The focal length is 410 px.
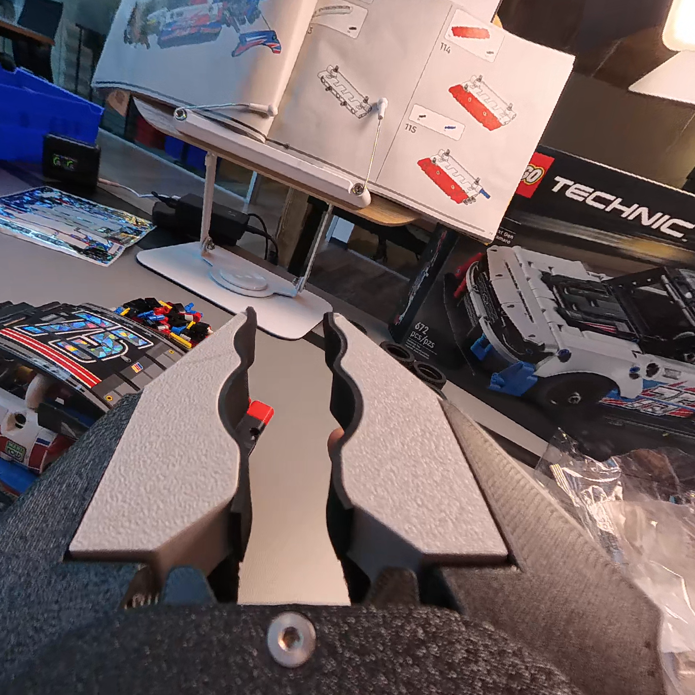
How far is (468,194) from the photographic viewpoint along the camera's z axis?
1.407 feet

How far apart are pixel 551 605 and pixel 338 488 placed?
34 millimetres

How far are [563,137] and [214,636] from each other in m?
3.897

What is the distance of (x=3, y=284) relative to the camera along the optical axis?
1.031 feet

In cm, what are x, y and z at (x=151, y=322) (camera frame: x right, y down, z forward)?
(-17.9, -2.1, 34.8)

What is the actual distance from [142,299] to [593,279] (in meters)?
0.440

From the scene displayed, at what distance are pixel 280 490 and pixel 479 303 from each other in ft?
1.074

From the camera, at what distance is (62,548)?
0.188 feet

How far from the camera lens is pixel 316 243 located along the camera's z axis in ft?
1.566

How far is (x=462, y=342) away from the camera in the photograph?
1.655 ft

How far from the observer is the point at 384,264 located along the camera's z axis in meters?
4.124

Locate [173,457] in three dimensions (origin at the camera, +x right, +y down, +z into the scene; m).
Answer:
(-0.034, 0.021, 0.074)

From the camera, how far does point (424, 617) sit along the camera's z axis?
2.08 inches

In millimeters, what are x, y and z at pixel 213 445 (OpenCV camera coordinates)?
(-27, 20, 78)

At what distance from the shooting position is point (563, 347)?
1.500ft

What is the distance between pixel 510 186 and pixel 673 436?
11.23 inches

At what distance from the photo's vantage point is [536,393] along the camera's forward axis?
0.480 metres

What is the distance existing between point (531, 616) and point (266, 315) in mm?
428
